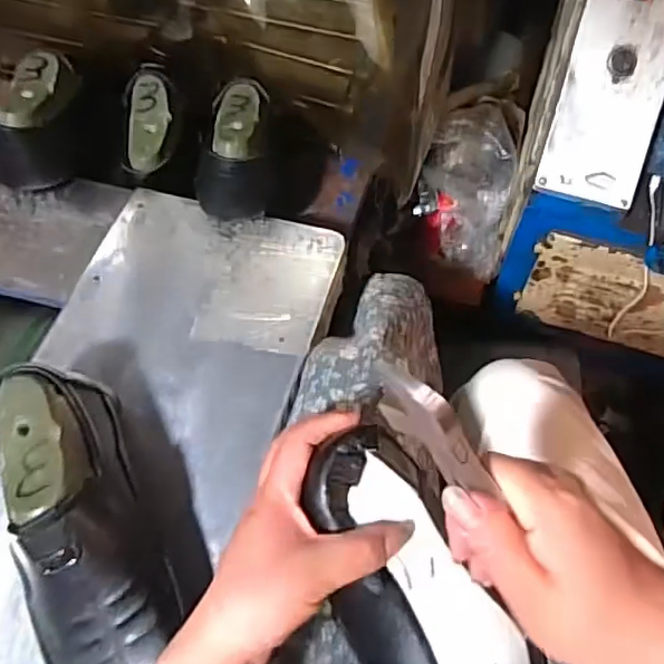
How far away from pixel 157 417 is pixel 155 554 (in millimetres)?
136

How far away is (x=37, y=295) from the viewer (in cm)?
63.8

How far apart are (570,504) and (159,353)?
398mm

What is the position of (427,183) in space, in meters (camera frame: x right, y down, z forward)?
(0.162, -0.252, 1.026)

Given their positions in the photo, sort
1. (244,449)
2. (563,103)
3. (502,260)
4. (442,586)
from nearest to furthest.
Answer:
1. (442,586)
2. (244,449)
3. (563,103)
4. (502,260)

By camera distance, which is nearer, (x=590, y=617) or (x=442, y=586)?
(x=590, y=617)

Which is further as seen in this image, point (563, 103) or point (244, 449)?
point (563, 103)

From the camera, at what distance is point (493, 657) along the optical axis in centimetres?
41.0

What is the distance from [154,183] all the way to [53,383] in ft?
0.94

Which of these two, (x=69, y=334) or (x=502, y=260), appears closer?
(x=69, y=334)

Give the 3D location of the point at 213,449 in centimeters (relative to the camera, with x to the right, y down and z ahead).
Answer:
(-9.1, 9.1, 55.5)

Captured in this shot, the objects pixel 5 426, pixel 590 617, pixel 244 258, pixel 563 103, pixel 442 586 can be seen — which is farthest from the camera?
pixel 563 103

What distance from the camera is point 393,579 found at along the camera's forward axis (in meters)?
0.40

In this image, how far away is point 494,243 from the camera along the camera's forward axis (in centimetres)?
100.5

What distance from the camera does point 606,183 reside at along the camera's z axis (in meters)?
0.73

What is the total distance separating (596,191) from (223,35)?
1.558 feet

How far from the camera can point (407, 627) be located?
402 mm

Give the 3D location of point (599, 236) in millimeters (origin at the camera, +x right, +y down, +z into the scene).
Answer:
(362, -129, 793)

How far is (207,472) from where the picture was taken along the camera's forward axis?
0.55 m

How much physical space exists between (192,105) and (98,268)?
20.4cm

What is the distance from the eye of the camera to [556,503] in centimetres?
29.5

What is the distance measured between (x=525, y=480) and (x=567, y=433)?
23.9 centimetres

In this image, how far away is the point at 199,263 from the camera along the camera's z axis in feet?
2.04
